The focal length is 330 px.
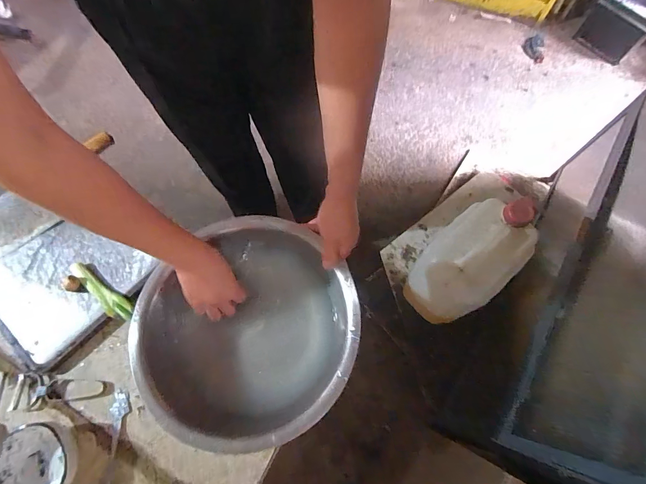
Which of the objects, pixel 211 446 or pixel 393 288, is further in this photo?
pixel 393 288

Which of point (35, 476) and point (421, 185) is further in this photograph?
point (421, 185)

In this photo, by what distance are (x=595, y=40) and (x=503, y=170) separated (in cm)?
78.7

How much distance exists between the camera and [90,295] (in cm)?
57.7

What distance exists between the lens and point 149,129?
1.241 meters

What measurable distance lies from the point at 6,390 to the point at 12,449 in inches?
3.87

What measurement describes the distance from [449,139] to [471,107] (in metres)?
0.194

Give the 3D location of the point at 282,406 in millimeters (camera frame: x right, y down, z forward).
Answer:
(-61, 248, 496)

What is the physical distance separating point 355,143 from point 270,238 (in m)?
0.225

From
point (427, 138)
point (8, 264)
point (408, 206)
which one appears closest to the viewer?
point (8, 264)

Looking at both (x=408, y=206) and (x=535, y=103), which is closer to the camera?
(x=408, y=206)

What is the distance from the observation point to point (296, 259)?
54.3 centimetres

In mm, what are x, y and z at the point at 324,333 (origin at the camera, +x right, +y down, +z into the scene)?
(3, 146, 525)

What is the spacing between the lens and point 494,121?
136.5 centimetres

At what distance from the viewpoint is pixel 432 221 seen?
3.802 feet

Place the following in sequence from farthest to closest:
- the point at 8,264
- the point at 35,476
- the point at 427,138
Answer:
the point at 427,138 > the point at 8,264 > the point at 35,476

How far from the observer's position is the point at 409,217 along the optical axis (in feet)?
3.904

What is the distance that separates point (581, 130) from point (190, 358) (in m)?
1.565

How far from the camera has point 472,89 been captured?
141.2 cm

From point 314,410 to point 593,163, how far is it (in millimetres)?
1302

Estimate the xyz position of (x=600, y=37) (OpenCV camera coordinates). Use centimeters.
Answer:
(117.6, -86.5, 139.3)

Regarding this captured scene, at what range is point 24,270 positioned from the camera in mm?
591

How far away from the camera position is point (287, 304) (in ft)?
1.788
